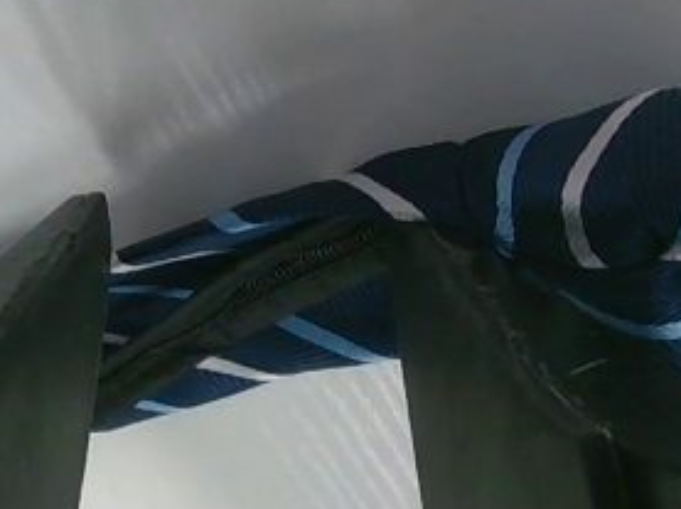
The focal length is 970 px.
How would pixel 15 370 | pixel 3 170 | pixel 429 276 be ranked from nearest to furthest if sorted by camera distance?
pixel 15 370 < pixel 429 276 < pixel 3 170

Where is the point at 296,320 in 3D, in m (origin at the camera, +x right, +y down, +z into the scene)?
(-0.008, 0.012, 0.158)

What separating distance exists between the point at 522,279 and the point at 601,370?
0.114 feet

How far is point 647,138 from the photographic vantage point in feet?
0.428

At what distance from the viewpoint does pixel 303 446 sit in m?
0.197

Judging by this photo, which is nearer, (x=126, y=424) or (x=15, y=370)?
(x=15, y=370)

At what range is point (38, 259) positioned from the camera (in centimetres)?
12.5

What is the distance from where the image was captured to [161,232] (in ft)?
0.548

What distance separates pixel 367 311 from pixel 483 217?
0.028m

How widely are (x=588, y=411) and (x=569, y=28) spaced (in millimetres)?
73

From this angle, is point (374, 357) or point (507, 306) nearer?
point (507, 306)

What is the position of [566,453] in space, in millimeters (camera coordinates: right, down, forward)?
(17, 15, 74)

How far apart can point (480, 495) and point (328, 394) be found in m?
0.100

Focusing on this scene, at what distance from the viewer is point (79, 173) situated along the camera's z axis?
0.165 metres

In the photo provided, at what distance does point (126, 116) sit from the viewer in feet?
0.514

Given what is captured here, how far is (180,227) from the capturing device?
16.2 cm

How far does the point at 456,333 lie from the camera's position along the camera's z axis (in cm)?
11.4

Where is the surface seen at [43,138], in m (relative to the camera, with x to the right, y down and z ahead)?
(-0.052, -0.020, 0.162)

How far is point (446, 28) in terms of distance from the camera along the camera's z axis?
0.140 m

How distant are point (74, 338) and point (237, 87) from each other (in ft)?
0.159

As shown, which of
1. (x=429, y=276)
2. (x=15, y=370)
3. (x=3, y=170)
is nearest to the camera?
(x=15, y=370)
